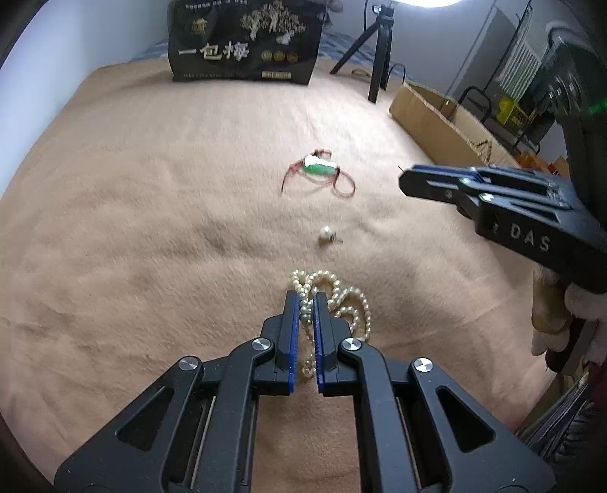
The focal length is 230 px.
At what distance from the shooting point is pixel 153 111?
216mm

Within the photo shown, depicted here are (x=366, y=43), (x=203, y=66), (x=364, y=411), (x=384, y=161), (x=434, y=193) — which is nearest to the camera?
(x=364, y=411)

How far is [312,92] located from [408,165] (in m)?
0.19

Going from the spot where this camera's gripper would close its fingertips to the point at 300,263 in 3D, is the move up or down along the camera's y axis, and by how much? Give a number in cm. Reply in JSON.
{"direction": "up", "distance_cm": 1.9}

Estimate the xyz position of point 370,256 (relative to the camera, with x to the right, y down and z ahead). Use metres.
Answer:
(0.049, 0.013, 0.169)

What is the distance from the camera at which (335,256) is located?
163 mm

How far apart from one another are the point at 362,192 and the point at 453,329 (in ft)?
0.47

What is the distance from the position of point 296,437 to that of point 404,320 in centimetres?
10.6

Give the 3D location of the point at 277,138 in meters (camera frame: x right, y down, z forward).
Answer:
(-0.027, -0.102, 0.221)

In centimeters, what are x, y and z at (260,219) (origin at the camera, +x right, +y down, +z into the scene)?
(-3.1, -1.4, 16.5)

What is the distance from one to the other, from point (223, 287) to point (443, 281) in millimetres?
172

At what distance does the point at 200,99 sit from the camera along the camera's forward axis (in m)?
0.24

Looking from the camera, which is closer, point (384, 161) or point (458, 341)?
point (458, 341)

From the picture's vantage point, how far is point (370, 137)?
0.863 ft

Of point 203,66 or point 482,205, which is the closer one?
point 482,205

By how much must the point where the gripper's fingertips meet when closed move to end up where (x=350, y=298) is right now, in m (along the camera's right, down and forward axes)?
(0.030, 0.004, 0.017)

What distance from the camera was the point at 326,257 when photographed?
0.16m

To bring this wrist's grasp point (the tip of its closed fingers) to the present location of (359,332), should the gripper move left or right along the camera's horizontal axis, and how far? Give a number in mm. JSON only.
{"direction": "right", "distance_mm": 35}

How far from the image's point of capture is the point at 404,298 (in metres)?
0.16

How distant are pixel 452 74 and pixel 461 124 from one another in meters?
1.95

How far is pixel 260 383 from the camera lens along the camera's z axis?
0.204 feet

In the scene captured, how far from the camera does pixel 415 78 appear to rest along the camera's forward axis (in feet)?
4.82

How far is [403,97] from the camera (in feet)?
0.92

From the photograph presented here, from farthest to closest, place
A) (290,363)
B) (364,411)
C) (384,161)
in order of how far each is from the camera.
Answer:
(384,161) > (290,363) > (364,411)

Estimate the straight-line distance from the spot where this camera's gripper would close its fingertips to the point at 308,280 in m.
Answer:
0.02

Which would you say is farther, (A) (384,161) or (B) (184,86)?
(B) (184,86)

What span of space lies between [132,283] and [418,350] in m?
0.20
